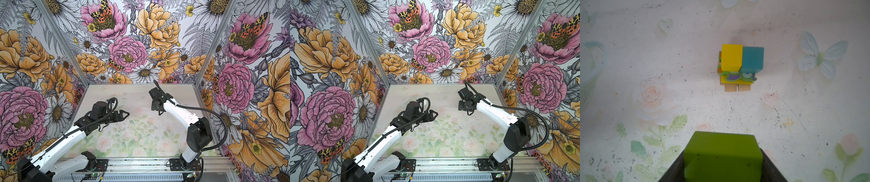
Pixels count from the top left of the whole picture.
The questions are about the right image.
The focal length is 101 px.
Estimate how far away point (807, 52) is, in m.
0.23
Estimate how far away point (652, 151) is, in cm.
24.4
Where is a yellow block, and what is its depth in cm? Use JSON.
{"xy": [731, 57], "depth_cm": 14.5}
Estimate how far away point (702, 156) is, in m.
0.08
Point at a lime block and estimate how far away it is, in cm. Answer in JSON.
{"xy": [721, 146], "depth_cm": 8.3}
